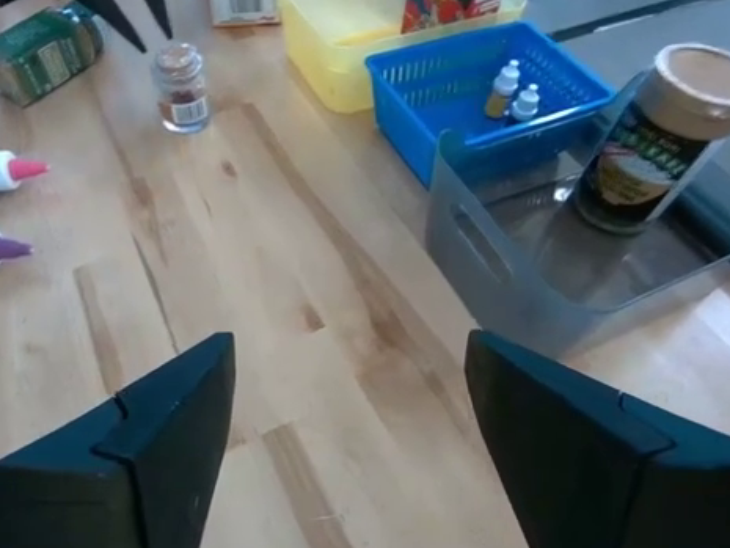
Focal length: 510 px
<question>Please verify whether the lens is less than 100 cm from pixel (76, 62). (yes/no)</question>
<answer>yes</answer>
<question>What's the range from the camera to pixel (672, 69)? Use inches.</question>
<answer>11.8 in</answer>
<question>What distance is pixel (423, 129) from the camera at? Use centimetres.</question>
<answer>34.4 cm</answer>
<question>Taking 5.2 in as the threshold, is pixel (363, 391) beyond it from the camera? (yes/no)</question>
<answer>yes</answer>
